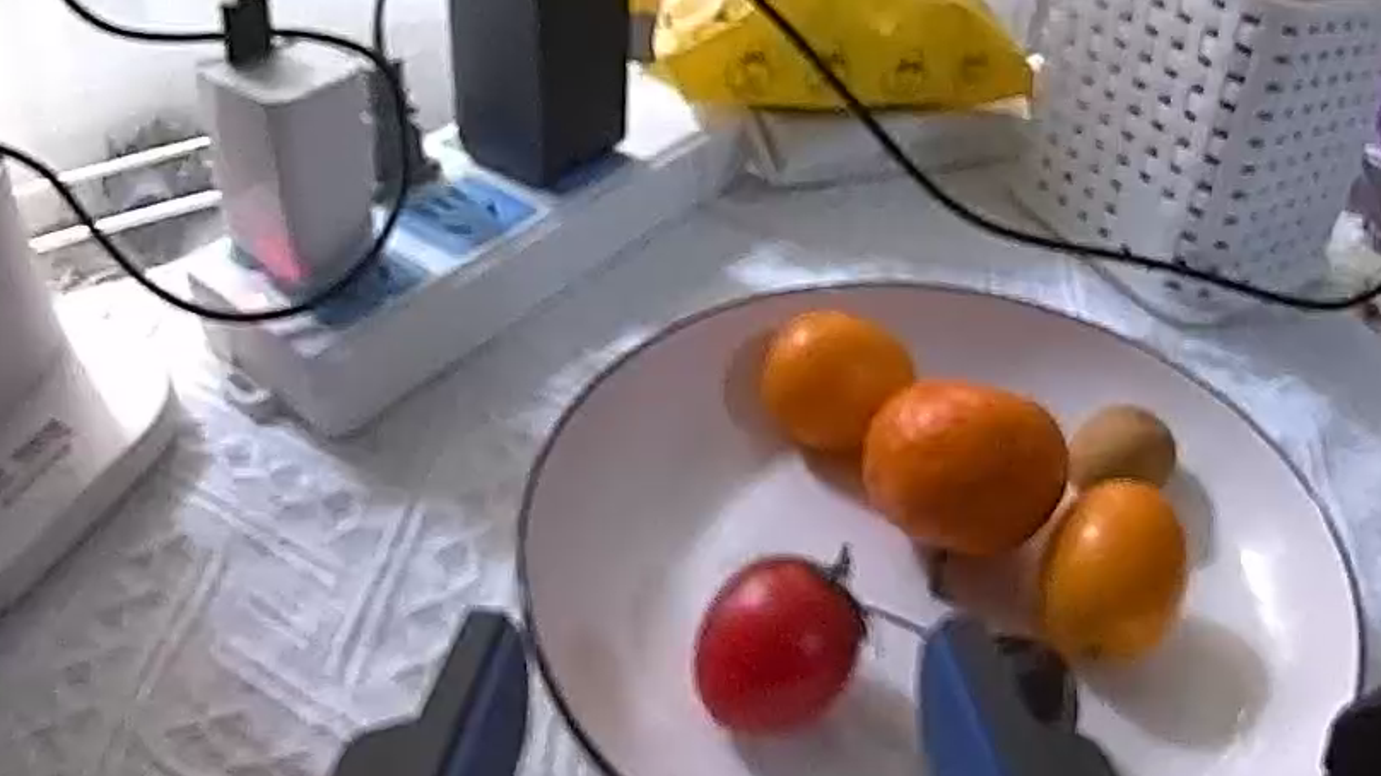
If a strip of tape covers one side edge of the picture far enough to hide the power strip but not the brown kiwi, which edge is it on: left or right?

left

If a reach ended at the brown kiwi instead of the red tomato at (778, 643), which way must the arm go to fix it, right or left?

left

If you cropped inward from the right edge of this photo, which would be cut off first, the red tomato at (778, 643) or the power strip?

the red tomato

A gripper starting at the camera moves straight at a fixed speed. Which of the red tomato at (778, 643) or the power strip takes more time to reach?

the power strip

